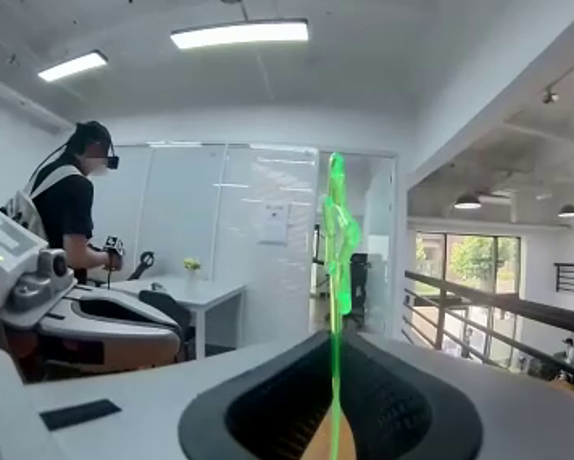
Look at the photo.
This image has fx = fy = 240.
**Question:** How far back from the lens is point (x=371, y=270)?
(1) 6.38 m
(2) 3.17 m
**Answer:** 2

**Question:** Guess how far point (x=229, y=163) is from the lens.
(1) 1.43 m
(2) 2.91 m
(3) 0.70 m
**Answer:** 2

**Question:** For this image, determine the depth of point (x=186, y=121).
(1) 4.68 m
(2) 3.04 m
(3) 1.29 m
(4) 1.98 m
**Answer:** 2

**Question:** Point (x=139, y=244) — depth?
(1) 3.08 m
(2) 5.34 m
**Answer:** 1

